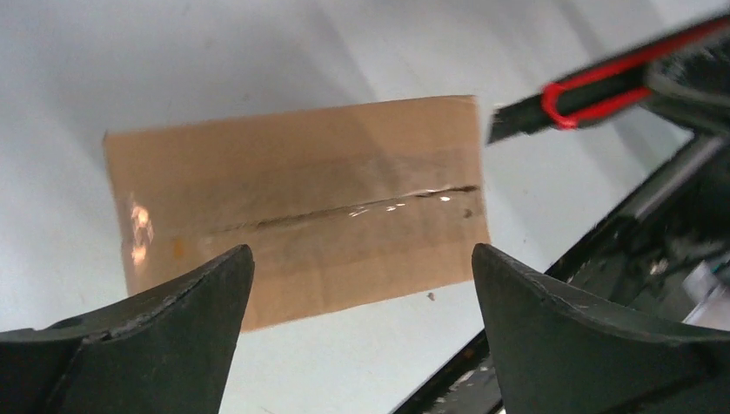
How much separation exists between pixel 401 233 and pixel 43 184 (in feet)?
0.818

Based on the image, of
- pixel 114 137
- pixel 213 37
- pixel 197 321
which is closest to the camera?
pixel 197 321

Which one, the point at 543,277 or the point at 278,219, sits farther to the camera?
the point at 278,219

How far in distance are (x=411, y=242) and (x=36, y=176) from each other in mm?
260

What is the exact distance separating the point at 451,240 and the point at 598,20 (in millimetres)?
323

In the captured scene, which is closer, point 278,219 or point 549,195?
point 278,219

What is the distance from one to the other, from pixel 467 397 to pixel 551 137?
0.249 meters

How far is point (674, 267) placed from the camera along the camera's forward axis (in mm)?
367

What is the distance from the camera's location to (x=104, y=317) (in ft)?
0.255

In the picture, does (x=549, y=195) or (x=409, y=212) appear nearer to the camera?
(x=409, y=212)

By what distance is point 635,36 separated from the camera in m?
0.377

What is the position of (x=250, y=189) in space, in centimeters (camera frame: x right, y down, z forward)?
(-5.2, -0.8, 17.1)

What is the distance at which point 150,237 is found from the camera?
0.164 m

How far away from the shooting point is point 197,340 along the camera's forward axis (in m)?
0.100

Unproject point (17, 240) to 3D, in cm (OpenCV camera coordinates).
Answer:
(-23.4, 2.2, 25.2)

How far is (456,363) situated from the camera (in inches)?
12.74

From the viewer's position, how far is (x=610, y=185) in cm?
36.5

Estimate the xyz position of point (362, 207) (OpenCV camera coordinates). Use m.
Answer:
(-0.001, 0.000, 0.184)

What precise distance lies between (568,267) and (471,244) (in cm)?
20.8

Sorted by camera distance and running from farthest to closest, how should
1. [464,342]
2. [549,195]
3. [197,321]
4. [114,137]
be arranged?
1. [549,195]
2. [464,342]
3. [114,137]
4. [197,321]

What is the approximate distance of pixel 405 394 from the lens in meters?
0.311

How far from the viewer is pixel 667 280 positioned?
366 mm

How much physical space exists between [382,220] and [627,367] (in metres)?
0.133
